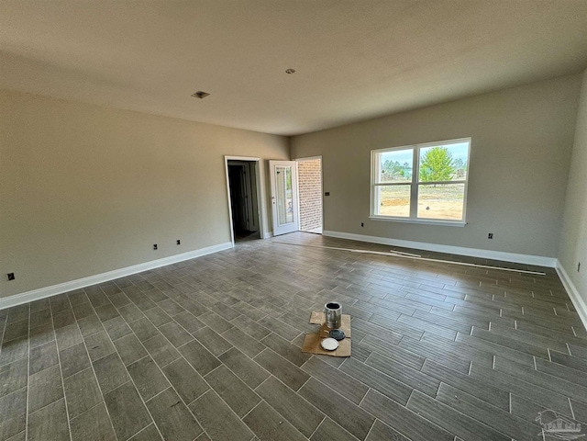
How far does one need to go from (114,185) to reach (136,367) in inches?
123

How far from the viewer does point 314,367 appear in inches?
73.6

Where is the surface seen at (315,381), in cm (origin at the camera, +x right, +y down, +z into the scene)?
(17, 121, 174)

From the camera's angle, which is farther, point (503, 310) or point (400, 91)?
point (400, 91)

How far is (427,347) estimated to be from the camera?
2.03 m

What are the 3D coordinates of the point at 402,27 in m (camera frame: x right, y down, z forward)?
(0.95, -1.68, 2.02)

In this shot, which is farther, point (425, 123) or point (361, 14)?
point (425, 123)

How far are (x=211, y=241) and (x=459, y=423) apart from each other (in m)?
4.91

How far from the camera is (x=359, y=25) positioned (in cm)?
197

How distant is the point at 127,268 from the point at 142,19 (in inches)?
146

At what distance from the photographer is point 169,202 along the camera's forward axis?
4.55 metres

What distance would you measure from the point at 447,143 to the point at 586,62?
1.74m

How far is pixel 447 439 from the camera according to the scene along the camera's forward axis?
1.31m

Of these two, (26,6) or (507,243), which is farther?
(507,243)

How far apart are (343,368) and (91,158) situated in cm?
451

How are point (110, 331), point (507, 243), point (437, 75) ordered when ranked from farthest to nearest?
1. point (507, 243)
2. point (437, 75)
3. point (110, 331)

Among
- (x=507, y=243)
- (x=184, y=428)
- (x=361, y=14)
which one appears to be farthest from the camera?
(x=507, y=243)

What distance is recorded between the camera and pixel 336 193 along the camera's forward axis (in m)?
6.02

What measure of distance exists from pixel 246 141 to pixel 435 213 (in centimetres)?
453

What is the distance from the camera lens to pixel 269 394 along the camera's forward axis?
1.65m

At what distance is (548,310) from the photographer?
249cm

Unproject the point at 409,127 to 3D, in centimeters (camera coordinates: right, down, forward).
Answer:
(232, -186, 463)

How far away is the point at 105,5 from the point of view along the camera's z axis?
1.66 metres
